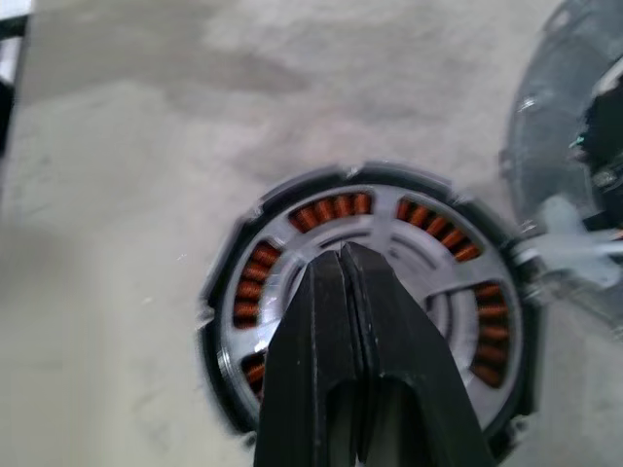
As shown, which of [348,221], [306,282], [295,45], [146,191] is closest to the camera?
[306,282]

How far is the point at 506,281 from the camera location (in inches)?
3.98

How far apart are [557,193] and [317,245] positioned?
2.52 inches

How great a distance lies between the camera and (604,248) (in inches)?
3.53

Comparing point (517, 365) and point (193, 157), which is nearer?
point (517, 365)

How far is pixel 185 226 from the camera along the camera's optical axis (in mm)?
140

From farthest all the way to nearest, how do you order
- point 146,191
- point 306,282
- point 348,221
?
point 146,191 → point 348,221 → point 306,282

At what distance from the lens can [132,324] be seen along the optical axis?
12.4cm

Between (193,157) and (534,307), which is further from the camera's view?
(193,157)

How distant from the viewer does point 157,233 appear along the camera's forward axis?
5.47 inches

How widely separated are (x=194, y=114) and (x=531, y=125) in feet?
0.416

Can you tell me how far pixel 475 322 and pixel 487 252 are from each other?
2.0 centimetres

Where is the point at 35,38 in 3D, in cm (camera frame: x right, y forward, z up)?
(-14.0, 19.7, 10.0)

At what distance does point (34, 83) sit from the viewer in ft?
0.595

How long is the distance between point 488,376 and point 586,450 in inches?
1.41

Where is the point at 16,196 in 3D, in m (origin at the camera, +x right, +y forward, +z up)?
(-0.116, 0.152, 0.015)

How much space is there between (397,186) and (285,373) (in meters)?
0.075

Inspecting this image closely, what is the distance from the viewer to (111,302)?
0.421 ft

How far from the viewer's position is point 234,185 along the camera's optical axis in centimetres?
14.7

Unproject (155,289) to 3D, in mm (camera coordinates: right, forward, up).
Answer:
(-51, 129, -19)

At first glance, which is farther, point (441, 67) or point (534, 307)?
point (441, 67)

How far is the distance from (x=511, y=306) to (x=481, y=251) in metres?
0.017

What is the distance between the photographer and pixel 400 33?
177 millimetres
